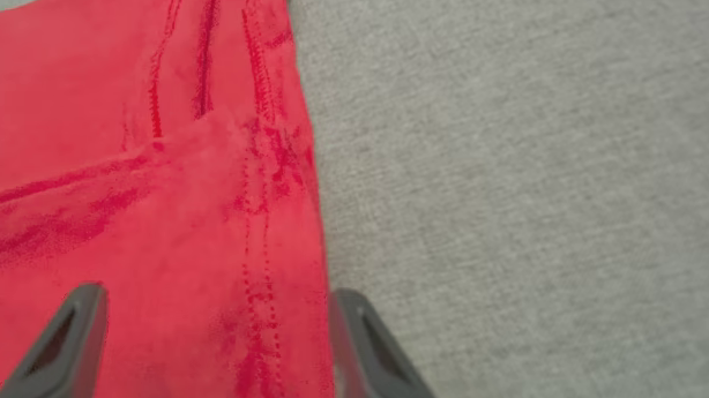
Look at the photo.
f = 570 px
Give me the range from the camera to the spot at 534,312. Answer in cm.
13.7 cm

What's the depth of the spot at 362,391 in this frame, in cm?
8.4 cm

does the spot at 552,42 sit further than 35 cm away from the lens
Nope

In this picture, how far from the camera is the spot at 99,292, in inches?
3.6 in

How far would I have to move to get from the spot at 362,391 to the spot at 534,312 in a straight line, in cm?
6.6 cm

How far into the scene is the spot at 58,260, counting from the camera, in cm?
15.4 cm

